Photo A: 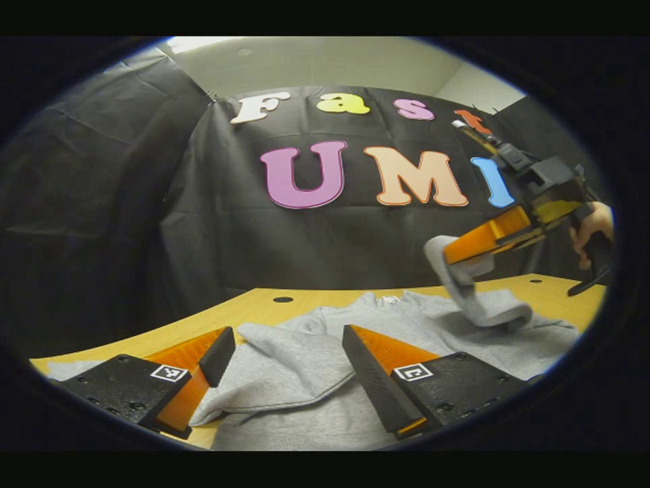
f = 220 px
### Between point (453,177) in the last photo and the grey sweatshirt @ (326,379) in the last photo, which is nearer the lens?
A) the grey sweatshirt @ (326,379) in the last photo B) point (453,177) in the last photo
A)

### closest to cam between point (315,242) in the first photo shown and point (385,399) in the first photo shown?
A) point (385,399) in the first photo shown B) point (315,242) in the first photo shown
A)

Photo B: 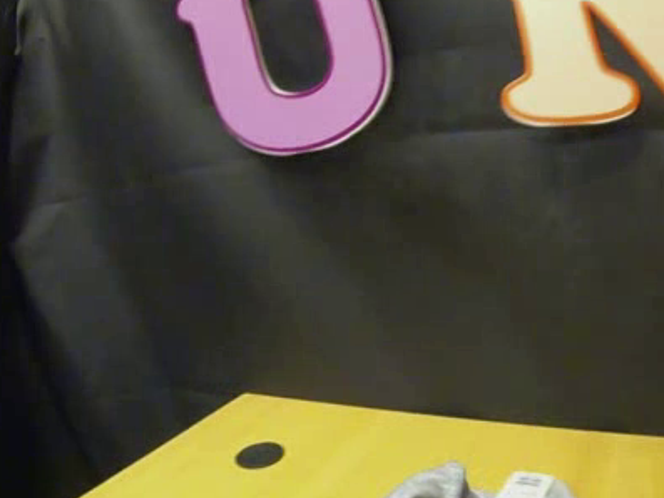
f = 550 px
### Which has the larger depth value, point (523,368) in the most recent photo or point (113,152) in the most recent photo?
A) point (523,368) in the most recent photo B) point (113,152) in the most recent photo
B)

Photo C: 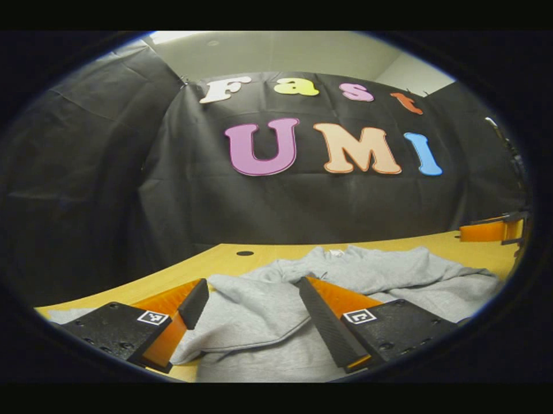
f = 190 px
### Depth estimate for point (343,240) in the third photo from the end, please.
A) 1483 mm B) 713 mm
B)

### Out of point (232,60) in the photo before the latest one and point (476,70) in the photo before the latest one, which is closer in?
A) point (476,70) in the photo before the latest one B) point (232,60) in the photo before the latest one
A)

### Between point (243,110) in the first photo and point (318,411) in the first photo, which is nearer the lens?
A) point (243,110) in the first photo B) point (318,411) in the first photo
B)

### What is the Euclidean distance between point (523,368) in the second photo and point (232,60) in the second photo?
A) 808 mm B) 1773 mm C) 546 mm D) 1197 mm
C)

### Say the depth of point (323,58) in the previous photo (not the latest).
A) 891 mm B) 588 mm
B)

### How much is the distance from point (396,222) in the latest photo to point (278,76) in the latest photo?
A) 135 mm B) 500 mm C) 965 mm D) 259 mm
C)

